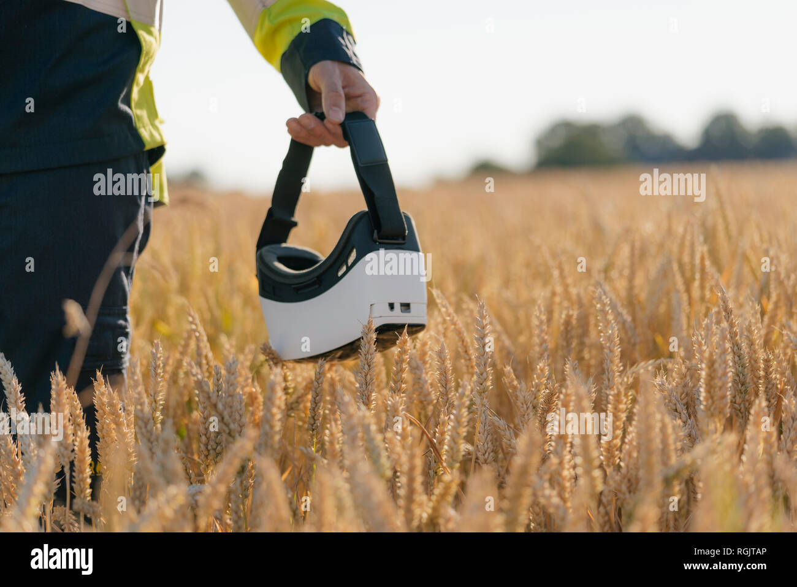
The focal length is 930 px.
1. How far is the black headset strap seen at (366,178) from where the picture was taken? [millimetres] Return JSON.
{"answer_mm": 974}
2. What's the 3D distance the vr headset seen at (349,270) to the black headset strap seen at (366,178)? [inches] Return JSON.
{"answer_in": 3.9}
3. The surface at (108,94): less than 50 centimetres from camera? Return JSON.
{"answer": false}
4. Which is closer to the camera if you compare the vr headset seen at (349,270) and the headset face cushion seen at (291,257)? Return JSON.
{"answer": "vr headset"}
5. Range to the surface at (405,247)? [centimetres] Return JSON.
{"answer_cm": 98.6}
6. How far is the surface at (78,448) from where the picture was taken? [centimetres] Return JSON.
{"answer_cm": 88.0}
